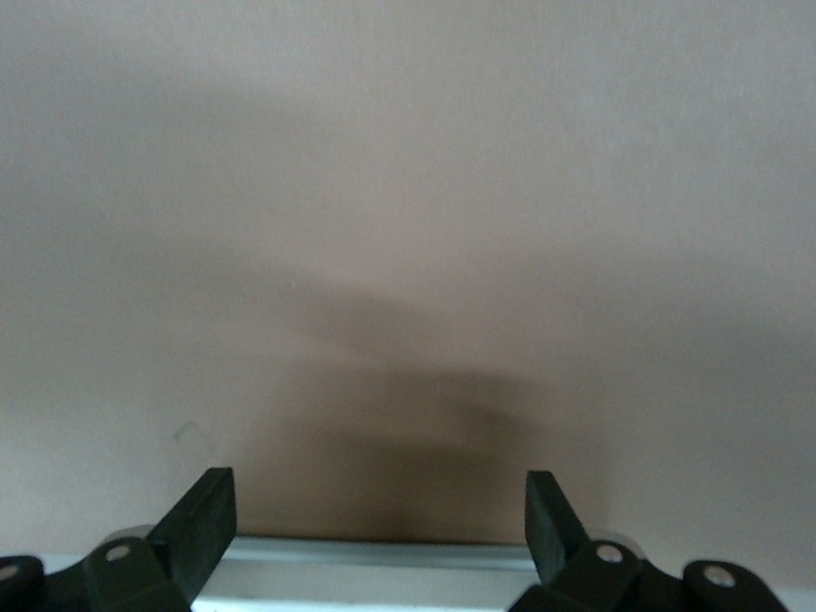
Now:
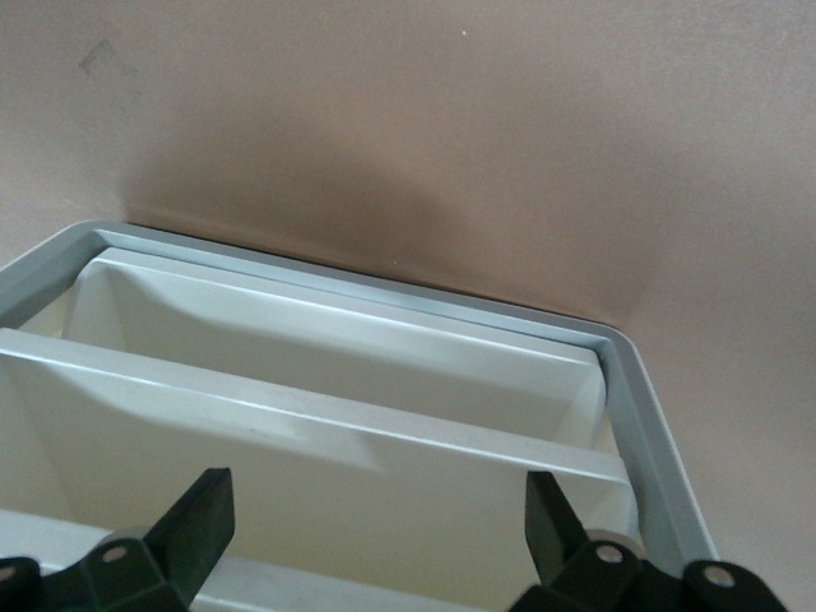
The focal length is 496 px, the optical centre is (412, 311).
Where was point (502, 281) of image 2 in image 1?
[500, 528]
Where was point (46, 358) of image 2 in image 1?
out of view
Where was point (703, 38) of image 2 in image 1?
[591, 369]
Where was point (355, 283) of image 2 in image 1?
[387, 554]
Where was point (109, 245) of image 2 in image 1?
hidden
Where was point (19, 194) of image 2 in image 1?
[115, 524]
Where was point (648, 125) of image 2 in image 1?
[573, 418]
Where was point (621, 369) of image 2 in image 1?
hidden
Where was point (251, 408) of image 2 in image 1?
out of view
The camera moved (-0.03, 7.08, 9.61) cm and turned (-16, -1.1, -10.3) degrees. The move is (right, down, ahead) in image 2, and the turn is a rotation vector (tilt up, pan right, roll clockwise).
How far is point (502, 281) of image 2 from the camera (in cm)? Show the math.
Same point in image 1: (500, 528)
Lens distortion: small
Without the rotation = (500, 528) rotated by (16, 1.1, 10.3) degrees = (477, 390)
Shift in y = 390 - 281 = 109 px
Pixels from centre = 390 - 311 = 79 px
Depth = (focal length * move down - pixels from centre * move ahead) / shift = (496 * 7.08 - 79 * 9.61) / 109 = (3511.68 - 759.19) / 109 = 2752.49 / 109 = 25.3 cm
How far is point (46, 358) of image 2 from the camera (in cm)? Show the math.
Same point in image 1: out of view, so can't triangulate
Depth by eye: about 18.2 cm
